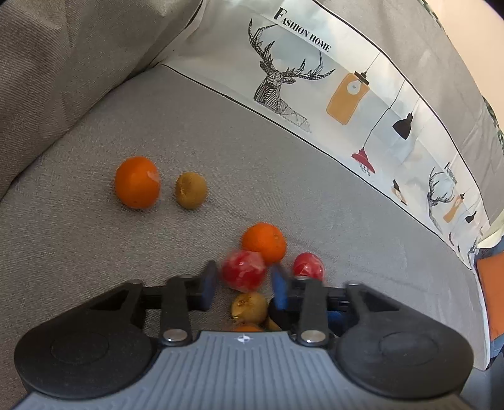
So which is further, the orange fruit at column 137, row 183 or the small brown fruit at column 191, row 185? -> the small brown fruit
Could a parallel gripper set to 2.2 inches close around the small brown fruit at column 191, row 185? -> yes
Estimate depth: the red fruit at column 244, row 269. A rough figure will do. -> ~6 inches
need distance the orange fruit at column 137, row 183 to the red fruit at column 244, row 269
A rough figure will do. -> ~4 inches
